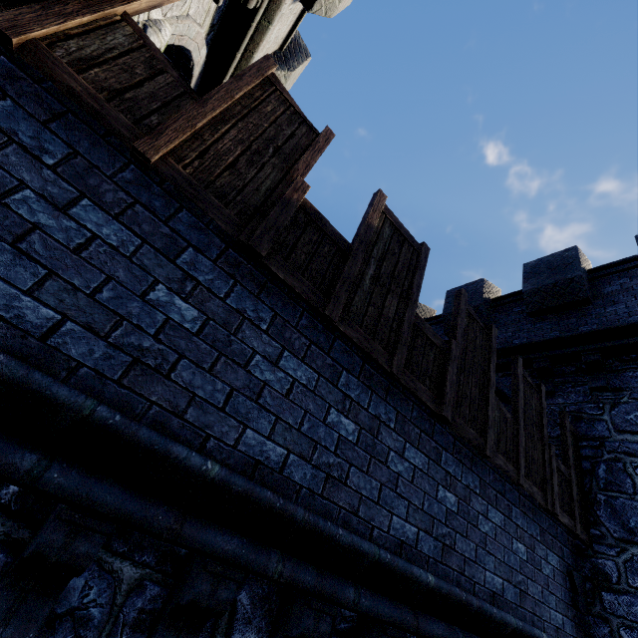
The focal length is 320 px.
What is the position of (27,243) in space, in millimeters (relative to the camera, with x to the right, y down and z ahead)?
(-1792, -462, 1960)

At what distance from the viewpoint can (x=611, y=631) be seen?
4.94 metres

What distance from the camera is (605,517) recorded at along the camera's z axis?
18.9 feet

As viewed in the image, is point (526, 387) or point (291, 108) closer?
point (291, 108)

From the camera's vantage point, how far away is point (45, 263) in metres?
1.99

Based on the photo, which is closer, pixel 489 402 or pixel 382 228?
pixel 382 228

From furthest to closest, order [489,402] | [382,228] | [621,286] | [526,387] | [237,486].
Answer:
[621,286]
[526,387]
[489,402]
[382,228]
[237,486]

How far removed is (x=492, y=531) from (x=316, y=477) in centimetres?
314

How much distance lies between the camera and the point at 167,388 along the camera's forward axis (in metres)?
2.24

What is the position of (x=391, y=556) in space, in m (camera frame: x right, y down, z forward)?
(0.68, 2.24, 3.01)

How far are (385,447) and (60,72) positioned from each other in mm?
4081

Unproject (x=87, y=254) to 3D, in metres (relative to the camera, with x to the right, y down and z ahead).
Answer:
(-1.56, -0.43, 2.15)

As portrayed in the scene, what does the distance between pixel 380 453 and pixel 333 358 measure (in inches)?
44.2

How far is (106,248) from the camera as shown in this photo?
7.31 ft

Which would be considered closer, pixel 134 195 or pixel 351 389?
pixel 134 195

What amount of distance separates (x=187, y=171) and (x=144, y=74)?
2.73 feet

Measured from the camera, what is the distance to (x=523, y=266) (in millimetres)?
9523

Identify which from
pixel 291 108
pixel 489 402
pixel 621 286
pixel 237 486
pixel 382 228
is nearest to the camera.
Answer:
pixel 237 486

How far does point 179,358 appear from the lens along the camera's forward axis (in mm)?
2346

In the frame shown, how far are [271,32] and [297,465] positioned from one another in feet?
22.5

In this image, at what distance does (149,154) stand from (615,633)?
876 centimetres

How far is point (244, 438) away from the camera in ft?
8.18

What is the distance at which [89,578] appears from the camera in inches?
82.4
